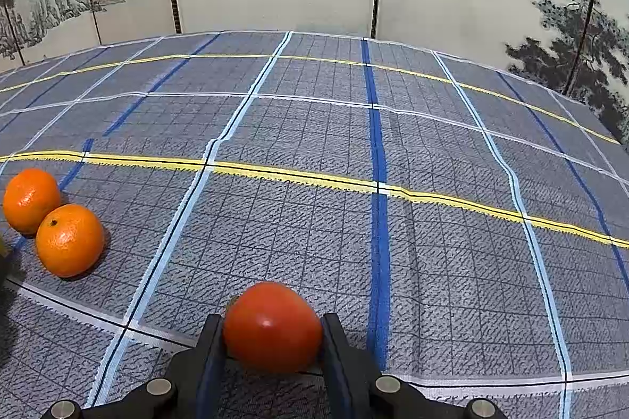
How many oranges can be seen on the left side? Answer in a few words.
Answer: Two oranges
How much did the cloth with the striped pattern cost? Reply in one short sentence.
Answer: I can't tell its price from the photo.
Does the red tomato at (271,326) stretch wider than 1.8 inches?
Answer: No
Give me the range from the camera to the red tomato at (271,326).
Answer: Close to 3.9 inches.
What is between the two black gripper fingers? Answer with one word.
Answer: Tomato
